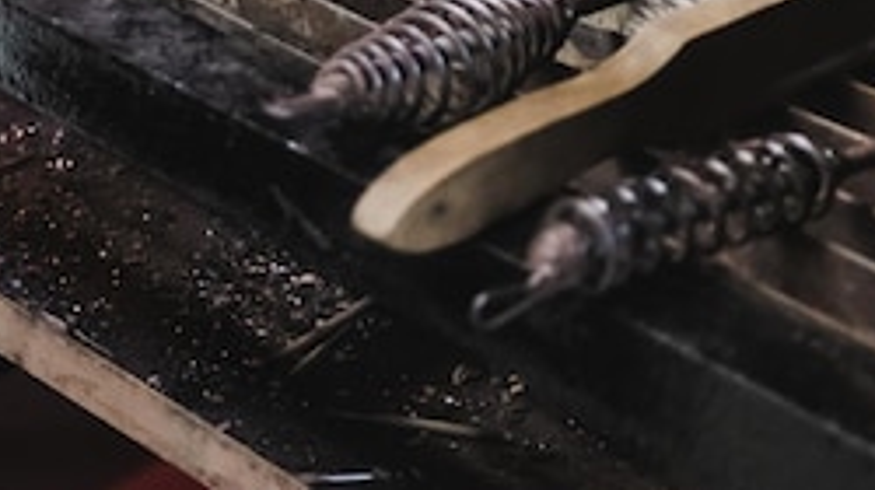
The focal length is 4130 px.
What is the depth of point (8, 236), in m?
1.788
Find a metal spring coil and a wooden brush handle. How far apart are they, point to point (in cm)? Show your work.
Metal spring coil: at (684, 211), depth ≈ 143.6 cm
Wooden brush handle: at (680, 82), depth ≈ 149.3 cm
Gap across the image ≈ 4.2 cm
Depth gap = 149.3 - 143.6 = 5.7 cm
Distance = √(gap across the image² + depth gap²) = √(4.2² + 5.7²) = 7.1 cm
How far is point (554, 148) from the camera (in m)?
1.442
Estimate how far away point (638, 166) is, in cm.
148.0
